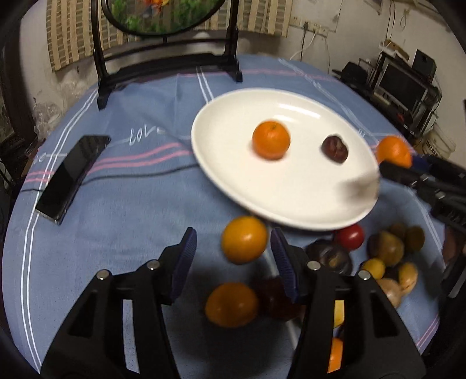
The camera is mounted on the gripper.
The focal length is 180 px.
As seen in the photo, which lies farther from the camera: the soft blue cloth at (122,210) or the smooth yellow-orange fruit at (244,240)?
The soft blue cloth.
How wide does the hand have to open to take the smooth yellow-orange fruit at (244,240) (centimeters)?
3.8 centimeters
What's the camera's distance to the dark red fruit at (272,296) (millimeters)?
Roughly 103 millimeters from the viewpoint.
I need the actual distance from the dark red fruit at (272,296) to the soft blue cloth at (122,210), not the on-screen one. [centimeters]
That's roughly 16.0 centimeters.
